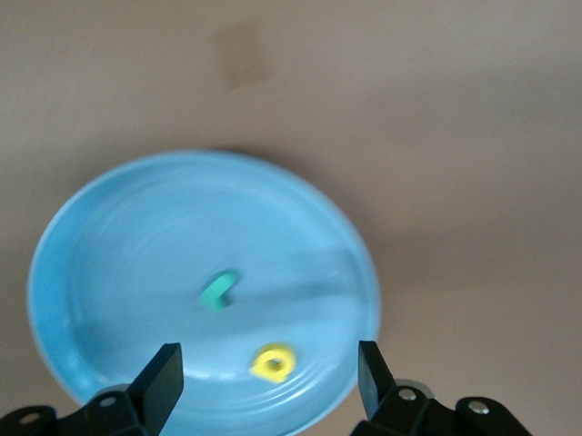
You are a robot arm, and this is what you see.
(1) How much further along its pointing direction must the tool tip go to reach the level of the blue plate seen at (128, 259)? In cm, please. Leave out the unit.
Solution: 5
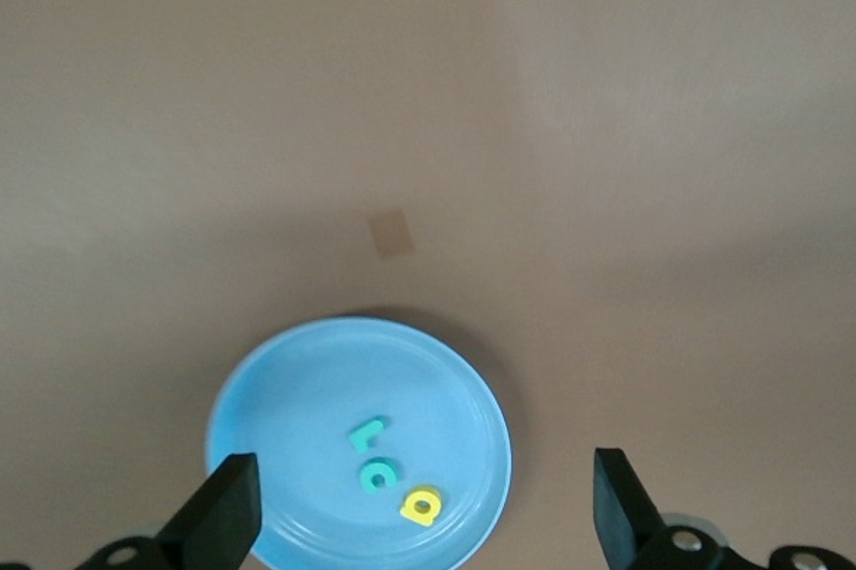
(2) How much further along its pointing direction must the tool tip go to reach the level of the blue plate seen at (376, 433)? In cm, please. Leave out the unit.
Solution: 21
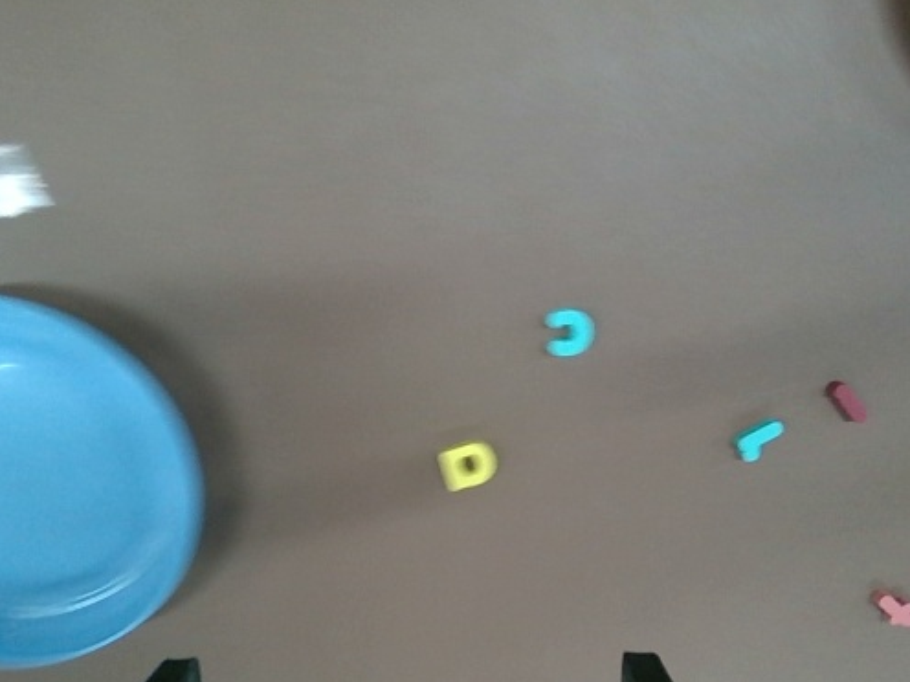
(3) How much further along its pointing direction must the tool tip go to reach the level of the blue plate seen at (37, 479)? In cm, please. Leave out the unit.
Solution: 21
